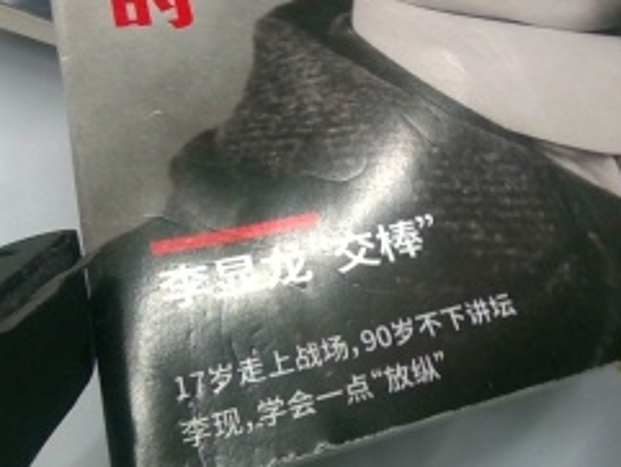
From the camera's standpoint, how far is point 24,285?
0.246ft

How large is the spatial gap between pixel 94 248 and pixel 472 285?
60 mm

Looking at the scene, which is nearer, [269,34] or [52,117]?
[269,34]

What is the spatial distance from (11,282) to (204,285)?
1.02 inches

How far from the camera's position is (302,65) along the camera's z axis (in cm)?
10.3

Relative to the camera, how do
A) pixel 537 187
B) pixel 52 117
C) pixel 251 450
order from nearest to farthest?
pixel 251 450 → pixel 537 187 → pixel 52 117

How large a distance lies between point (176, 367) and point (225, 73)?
0.052 m

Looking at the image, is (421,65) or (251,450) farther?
(421,65)

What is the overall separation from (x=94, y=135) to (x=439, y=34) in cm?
6.8

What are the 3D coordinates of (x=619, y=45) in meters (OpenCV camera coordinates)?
(0.065, -0.039, 0.115)

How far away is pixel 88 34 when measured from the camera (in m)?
0.102

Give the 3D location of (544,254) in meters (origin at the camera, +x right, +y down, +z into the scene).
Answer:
(0.039, 0.003, 0.092)

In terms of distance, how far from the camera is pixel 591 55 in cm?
11.3

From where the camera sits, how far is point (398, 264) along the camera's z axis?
8.9 centimetres

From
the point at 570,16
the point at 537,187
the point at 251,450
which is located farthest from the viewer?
the point at 570,16

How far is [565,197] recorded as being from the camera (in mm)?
97

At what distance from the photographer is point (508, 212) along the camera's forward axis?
0.310ft

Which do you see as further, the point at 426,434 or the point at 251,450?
the point at 426,434

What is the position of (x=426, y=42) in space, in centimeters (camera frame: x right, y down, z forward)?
(2.3, -3.7, 10.9)

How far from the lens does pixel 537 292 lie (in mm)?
89

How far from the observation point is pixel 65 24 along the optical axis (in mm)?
103

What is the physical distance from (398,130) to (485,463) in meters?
0.074
